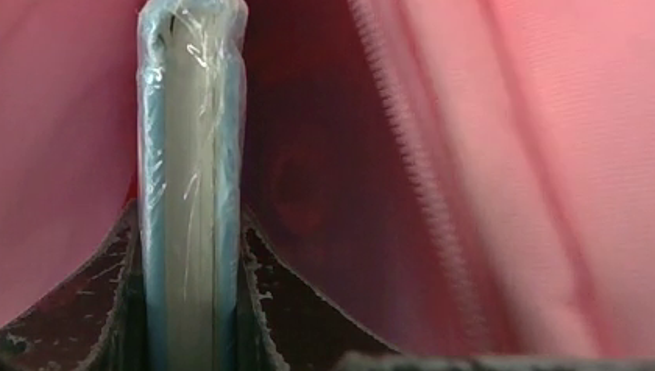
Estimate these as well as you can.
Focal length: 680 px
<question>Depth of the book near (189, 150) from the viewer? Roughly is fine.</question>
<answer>8 cm</answer>
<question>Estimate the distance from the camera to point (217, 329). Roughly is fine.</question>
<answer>9 cm</answer>
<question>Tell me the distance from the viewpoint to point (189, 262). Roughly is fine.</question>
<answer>9 cm</answer>
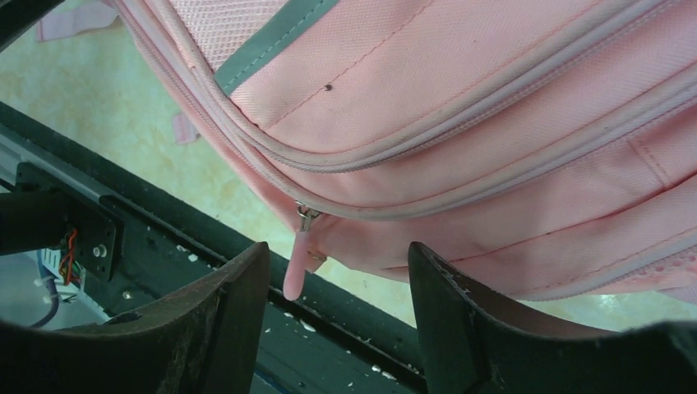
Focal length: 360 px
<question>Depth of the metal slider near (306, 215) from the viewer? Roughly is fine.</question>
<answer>16 cm</answer>
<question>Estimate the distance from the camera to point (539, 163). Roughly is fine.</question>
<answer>11 cm</answer>
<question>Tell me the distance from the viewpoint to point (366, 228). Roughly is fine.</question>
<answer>16 cm</answer>
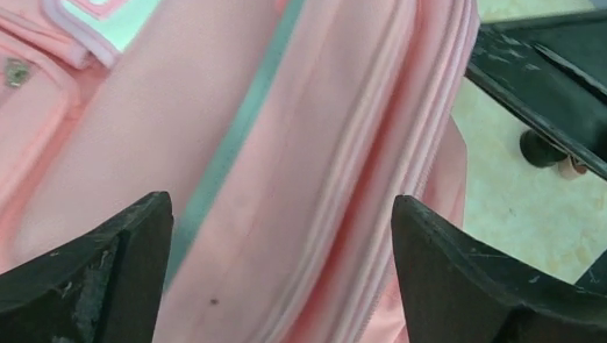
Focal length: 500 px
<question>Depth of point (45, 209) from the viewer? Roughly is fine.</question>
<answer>22 cm</answer>
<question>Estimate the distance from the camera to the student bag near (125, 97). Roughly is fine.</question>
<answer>23 cm</answer>
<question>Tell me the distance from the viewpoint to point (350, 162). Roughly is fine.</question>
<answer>18 cm</answer>
